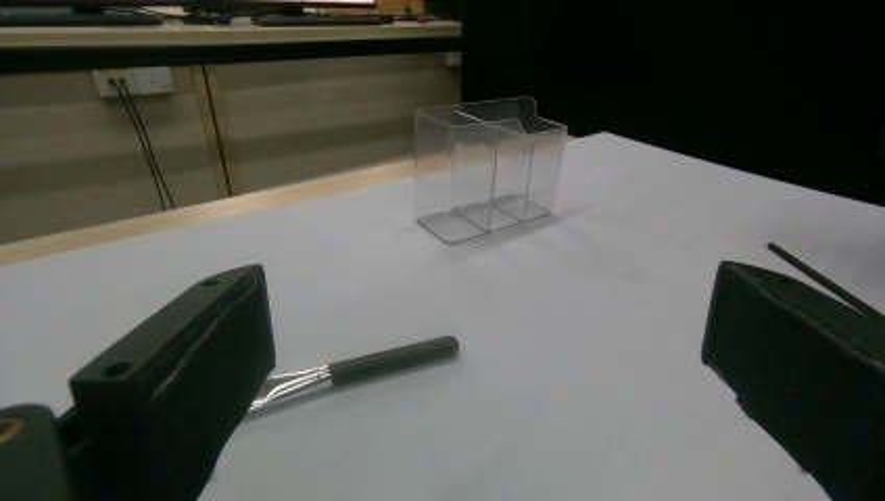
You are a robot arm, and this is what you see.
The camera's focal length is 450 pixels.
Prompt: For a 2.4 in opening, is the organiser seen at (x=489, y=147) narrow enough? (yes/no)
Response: No.

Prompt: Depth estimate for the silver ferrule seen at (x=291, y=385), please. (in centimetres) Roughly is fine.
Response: About 24 cm from the camera.

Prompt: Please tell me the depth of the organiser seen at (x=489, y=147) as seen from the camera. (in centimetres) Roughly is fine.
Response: It's 36 cm away.

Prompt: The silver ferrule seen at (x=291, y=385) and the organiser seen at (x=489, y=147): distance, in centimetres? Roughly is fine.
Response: ~23 cm

